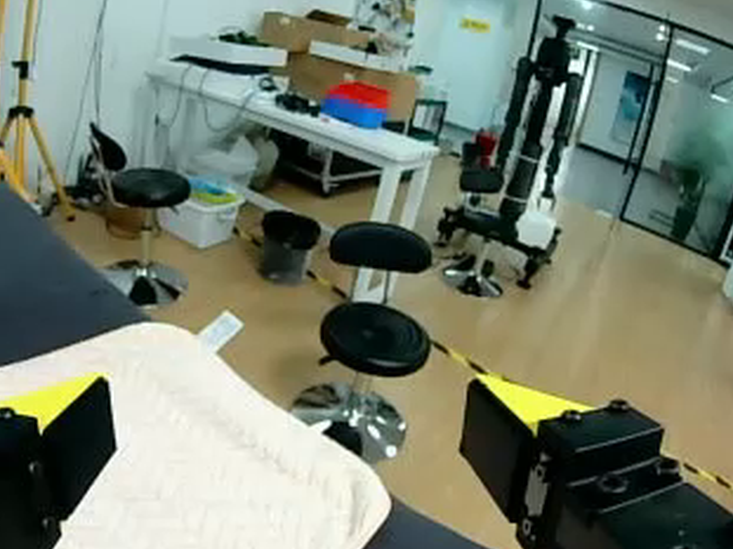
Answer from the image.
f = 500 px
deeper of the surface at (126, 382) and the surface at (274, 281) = surface at (274, 281)
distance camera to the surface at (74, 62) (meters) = 2.01
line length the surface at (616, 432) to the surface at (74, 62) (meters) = 2.67
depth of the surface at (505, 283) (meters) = 2.73
